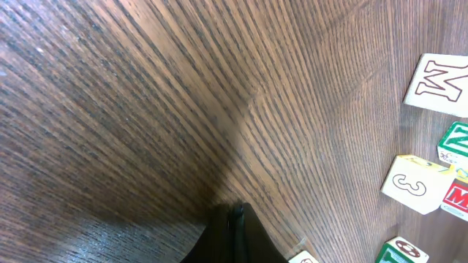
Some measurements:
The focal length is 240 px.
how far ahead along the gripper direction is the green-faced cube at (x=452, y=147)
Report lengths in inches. 4.3 in ahead.
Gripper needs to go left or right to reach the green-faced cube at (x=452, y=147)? The green-faced cube at (x=452, y=147)? right.
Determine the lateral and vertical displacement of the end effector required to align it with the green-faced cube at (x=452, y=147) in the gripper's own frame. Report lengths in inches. You'd move 7.6 in to the right and 1.2 in down.
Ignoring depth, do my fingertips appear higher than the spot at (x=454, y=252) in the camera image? Yes.
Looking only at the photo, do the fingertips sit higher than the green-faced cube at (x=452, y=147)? No.
